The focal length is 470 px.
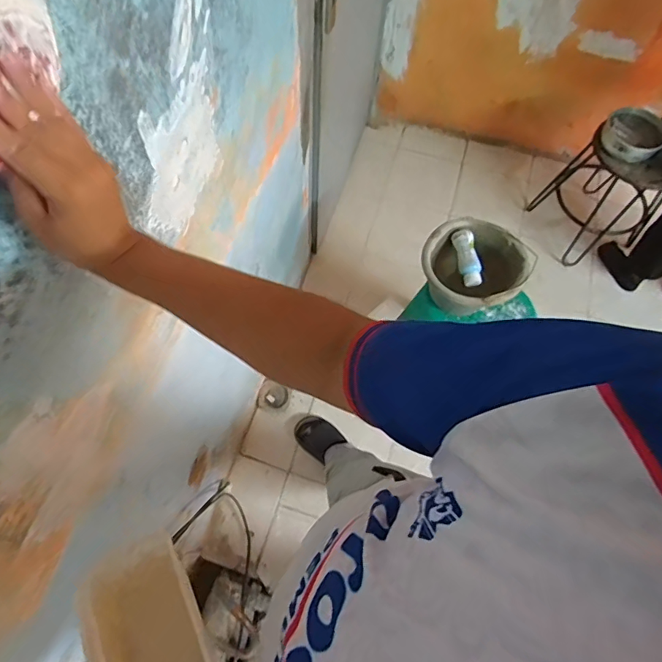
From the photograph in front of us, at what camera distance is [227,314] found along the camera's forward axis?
0.432 meters

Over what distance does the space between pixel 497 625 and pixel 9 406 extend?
0.467m

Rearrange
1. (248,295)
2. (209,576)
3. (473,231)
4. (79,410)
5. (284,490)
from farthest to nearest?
(284,490) > (209,576) > (473,231) > (79,410) > (248,295)

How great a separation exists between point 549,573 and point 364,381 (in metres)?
0.189

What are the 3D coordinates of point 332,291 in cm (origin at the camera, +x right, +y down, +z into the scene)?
(0.5, -14.6, 169.3)

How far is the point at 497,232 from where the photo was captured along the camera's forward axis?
1176mm

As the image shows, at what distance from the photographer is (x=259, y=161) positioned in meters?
0.947

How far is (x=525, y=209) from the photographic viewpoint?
1.978 m

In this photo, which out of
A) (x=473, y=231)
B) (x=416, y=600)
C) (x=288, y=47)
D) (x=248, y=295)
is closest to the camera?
(x=416, y=600)

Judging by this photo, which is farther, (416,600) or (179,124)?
(179,124)

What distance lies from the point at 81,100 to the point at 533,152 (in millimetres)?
2093

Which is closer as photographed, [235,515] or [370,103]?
[235,515]

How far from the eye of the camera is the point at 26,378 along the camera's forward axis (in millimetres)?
472

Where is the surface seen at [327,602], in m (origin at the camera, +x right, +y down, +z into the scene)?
(-0.003, 0.202, 0.352)

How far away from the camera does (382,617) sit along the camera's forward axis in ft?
0.878

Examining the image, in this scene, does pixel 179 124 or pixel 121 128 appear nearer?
pixel 121 128

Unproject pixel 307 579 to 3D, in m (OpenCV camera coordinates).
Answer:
(-0.021, 0.212, 0.405)

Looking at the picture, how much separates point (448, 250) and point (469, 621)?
1.103 m

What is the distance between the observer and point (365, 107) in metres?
2.126

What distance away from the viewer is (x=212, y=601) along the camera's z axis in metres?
1.317

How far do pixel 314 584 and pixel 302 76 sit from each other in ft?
3.405

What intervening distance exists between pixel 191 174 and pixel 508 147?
72.94 inches

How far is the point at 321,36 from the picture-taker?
3.472 ft
